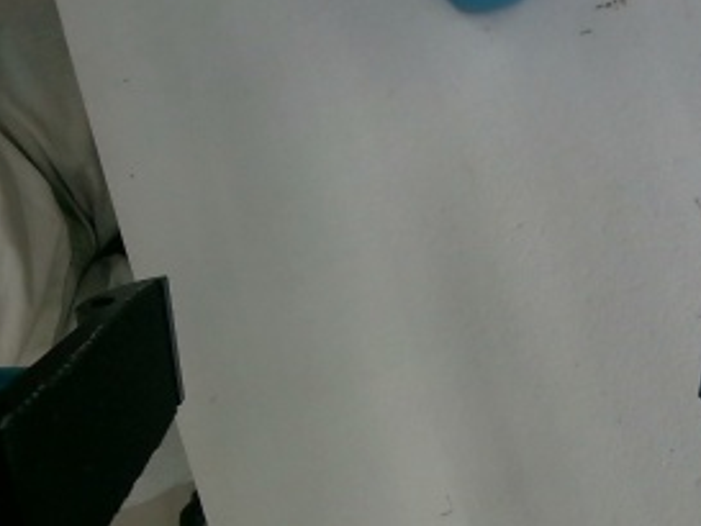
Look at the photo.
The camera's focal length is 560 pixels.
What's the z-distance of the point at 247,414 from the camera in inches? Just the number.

9.6

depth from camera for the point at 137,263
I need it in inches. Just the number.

10.2

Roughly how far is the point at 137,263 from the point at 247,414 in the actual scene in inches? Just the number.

3.4

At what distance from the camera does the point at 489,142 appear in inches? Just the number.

9.2

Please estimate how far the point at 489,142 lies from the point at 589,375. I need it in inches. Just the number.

4.1

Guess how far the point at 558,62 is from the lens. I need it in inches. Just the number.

9.2

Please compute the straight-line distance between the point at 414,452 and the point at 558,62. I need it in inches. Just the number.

6.9

